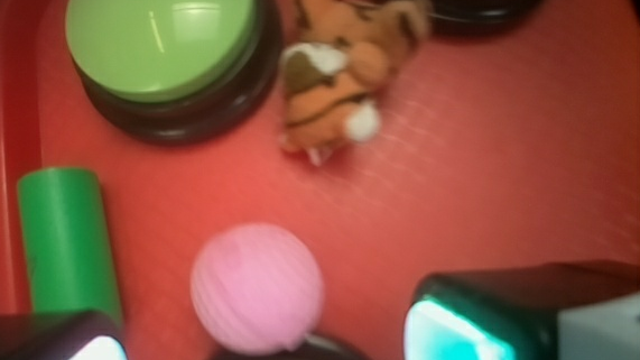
> Before the grasp: does the small light-pink dimpled ball fit within a 20 millimeters grip aperture? Yes or no?
No.
> Checking: how far is the small light-pink dimpled ball from my camera right now?
107 millimeters from the camera.
> camera to the plush tiger distance pls
That's 119 millimeters.
